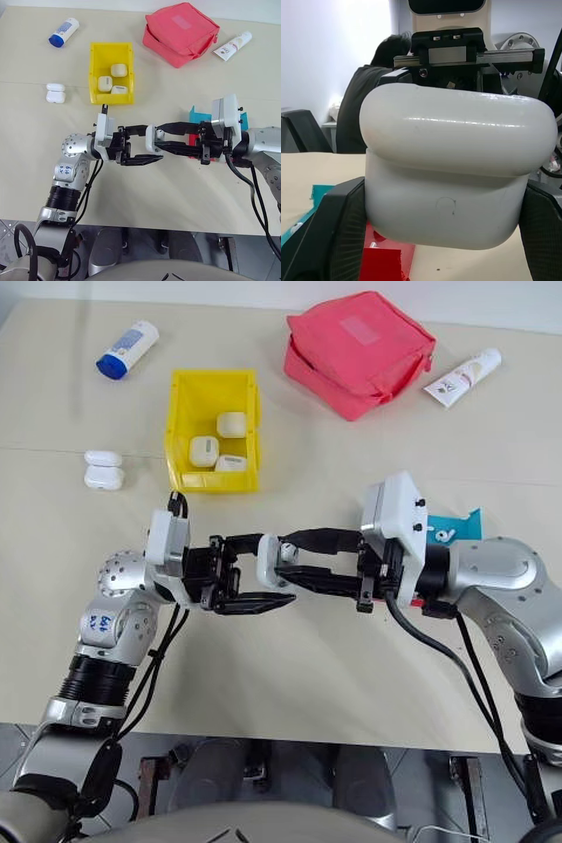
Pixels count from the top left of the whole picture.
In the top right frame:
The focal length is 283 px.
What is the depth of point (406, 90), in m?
0.081
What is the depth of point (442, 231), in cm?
8.7
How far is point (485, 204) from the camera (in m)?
0.084
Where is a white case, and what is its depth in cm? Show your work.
Location: (452, 174)
Endpoints: (366, 158), (528, 177)
Apparent span = √((528 - 366)² + (177 - 158)²) = 163 px
True span ≈ 5.0 cm
Distance from the camera = focal length · true span / apparent span = 283 · 5.0 / 163 = 8.7 cm
